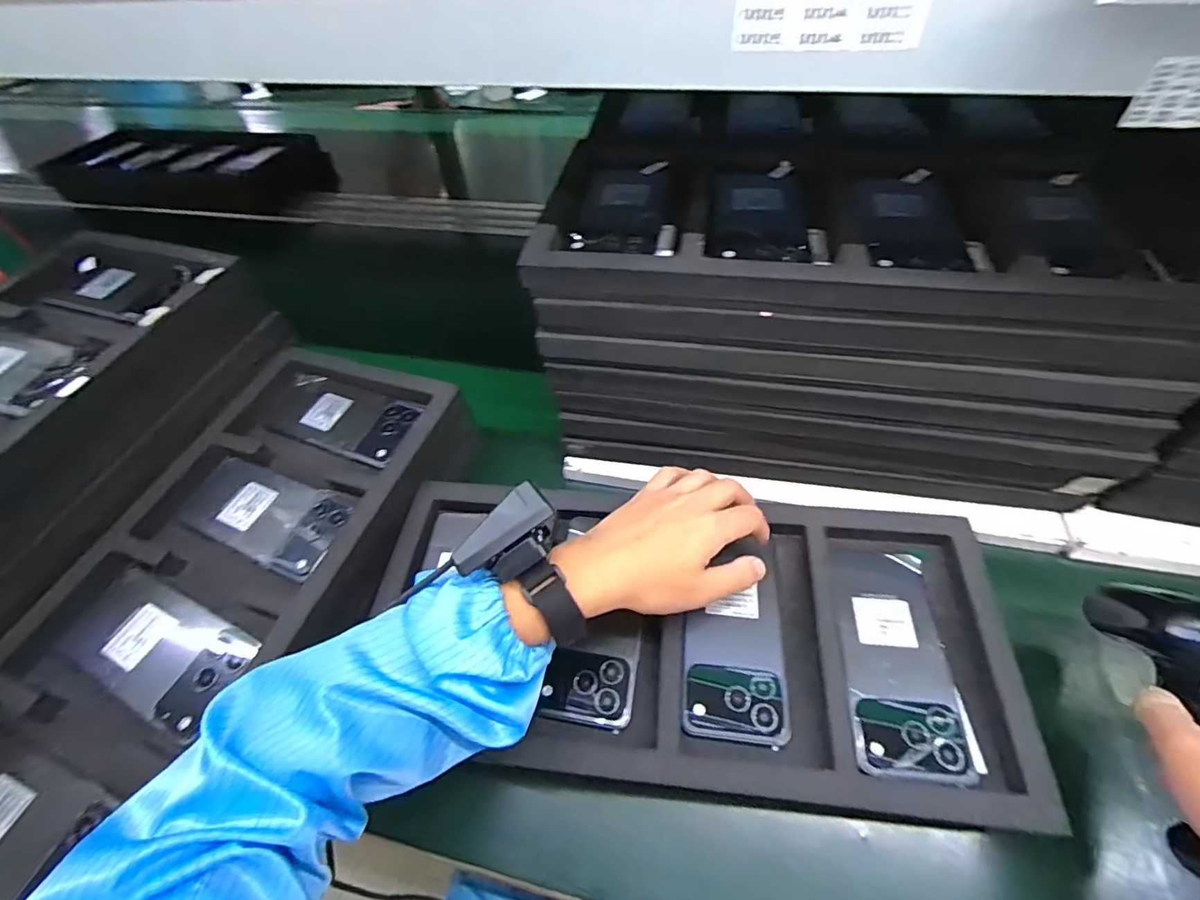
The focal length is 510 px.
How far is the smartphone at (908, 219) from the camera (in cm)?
41.1
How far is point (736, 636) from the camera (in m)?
0.400
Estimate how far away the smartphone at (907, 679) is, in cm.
38.8
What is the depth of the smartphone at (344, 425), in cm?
53.1
